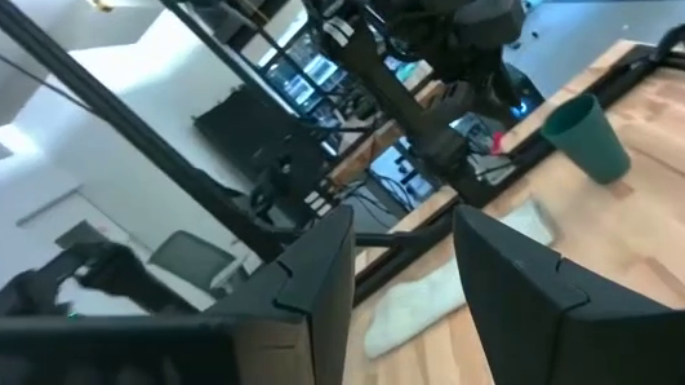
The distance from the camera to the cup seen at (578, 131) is 52.9 cm.
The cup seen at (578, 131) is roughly 6.4 cm across.
